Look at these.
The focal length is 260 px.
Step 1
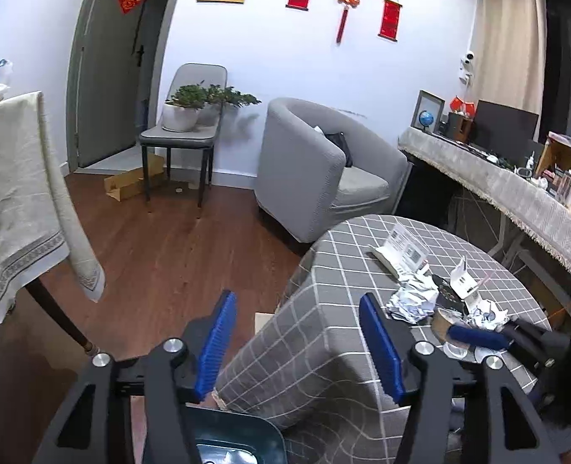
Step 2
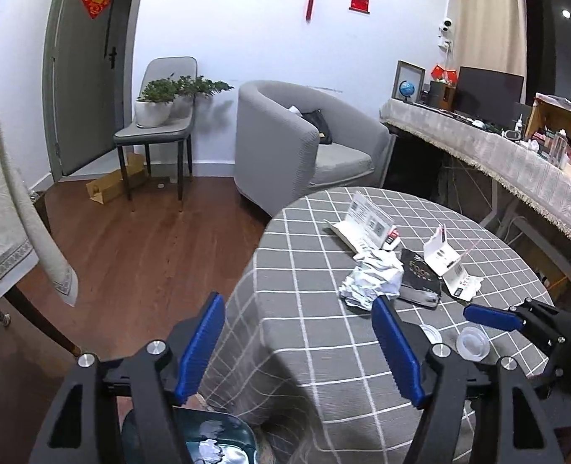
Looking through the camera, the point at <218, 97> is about 141 centimetres away.
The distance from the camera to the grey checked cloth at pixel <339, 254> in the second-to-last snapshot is 36 centimetres.
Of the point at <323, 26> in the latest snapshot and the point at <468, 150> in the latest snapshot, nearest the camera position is the point at <468, 150> in the latest snapshot.
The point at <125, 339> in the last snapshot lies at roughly 65 centimetres from the camera.
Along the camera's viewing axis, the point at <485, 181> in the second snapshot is 116 centimetres out.
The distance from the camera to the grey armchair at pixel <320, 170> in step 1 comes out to 96 centimetres.
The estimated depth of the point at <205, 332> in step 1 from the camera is 9 centimetres.
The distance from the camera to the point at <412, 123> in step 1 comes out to 159 centimetres.
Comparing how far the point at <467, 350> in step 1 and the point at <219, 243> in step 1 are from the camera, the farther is the point at <219, 243> in step 1.
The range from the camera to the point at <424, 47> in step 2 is 129 centimetres.
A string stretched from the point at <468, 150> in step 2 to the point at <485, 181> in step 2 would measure 43 centimetres.
